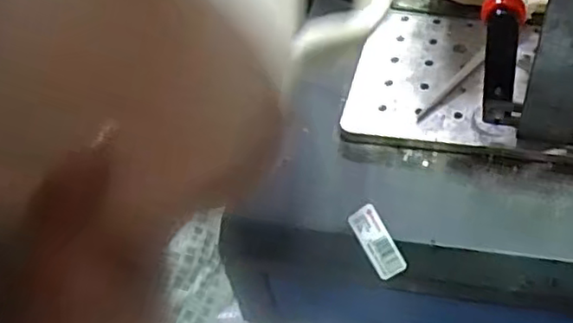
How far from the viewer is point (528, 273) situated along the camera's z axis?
13.24 inches

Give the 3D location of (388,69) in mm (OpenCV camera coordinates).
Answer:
(71, -64, 437)

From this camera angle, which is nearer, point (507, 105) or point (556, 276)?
point (556, 276)

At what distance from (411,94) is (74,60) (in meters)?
0.203

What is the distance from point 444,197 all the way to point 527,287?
6.9cm

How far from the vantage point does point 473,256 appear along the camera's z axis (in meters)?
0.345

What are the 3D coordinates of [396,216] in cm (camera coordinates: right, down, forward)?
(6.4, 3.1, 36.4)

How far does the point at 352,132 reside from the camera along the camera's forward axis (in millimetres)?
407

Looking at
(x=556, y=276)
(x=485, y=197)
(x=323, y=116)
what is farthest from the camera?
(x=323, y=116)

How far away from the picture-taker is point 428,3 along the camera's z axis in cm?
48.0

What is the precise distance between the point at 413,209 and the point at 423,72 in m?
0.113

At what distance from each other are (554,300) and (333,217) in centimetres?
13.2

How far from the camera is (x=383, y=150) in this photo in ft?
1.309

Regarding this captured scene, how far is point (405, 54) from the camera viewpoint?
445 millimetres

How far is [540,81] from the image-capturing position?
0.340m

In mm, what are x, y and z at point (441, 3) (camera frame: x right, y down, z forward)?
(120, -123, 478)

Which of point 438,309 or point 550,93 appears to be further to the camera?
point 438,309

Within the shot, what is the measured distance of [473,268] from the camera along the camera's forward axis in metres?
0.346

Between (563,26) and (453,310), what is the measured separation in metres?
0.177

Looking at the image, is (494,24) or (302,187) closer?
(494,24)

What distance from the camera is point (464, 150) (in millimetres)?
389

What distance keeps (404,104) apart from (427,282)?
0.391 ft

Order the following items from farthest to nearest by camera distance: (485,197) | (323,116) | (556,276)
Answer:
1. (323,116)
2. (485,197)
3. (556,276)
